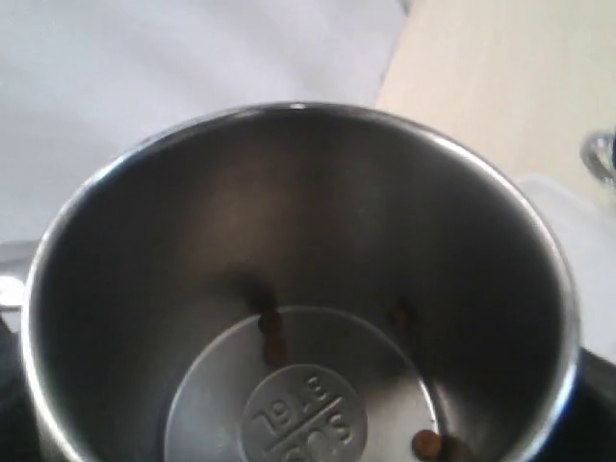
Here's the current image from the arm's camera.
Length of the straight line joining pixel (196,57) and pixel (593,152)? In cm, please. 37.3 cm.
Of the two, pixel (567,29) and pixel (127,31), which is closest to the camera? Pixel (127,31).
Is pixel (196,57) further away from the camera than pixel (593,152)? Yep.
